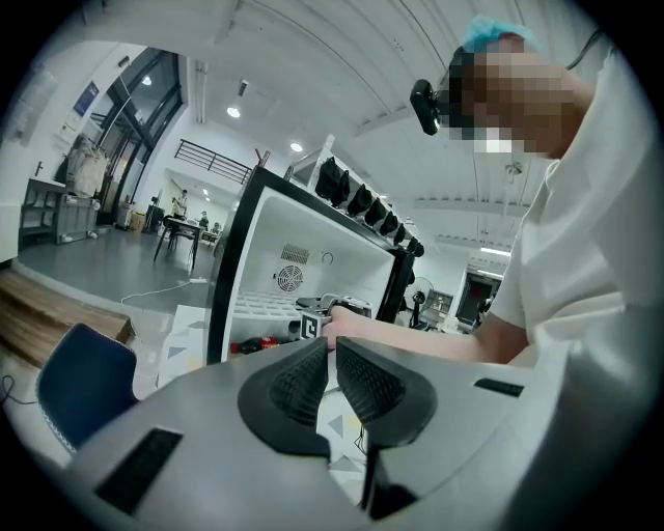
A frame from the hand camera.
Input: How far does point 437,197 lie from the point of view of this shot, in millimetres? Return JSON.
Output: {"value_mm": 2444}
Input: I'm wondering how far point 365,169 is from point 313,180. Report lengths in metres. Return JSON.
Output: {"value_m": 1.696}
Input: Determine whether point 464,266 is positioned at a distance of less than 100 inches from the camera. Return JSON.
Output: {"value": false}
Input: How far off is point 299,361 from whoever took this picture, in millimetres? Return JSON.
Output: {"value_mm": 76}
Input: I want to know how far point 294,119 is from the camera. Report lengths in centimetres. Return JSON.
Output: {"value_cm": 161.4}
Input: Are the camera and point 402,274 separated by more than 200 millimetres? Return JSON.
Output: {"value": true}
